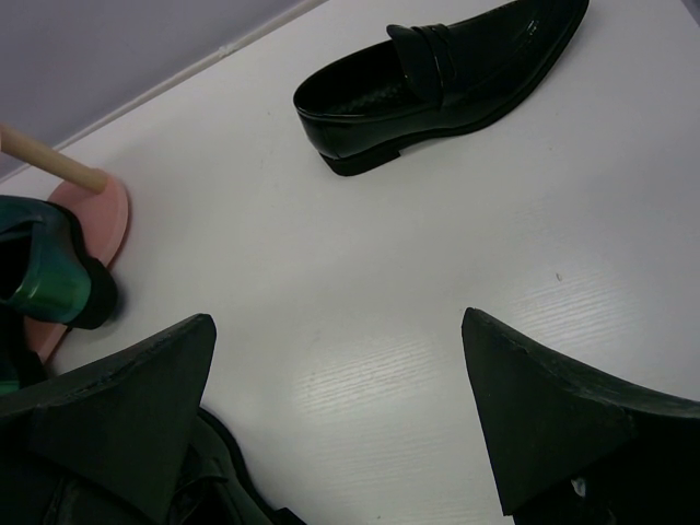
> I need to know which is nearer the camera, the dowel located at x=49, y=159 or the spot at pixel x=521, y=470. Format: JSON
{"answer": "spot at pixel x=521, y=470"}
> Compute the depth of the spot at pixel x=82, y=84 in camera coordinates. Give it in metres. A rough figure will do. Format: JSON
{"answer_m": 0.66}
> Compute the depth of the spot at pixel x=114, y=376 in camera coordinates. Give it in metres. A rough figure will do. Format: JSON
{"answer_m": 0.09}
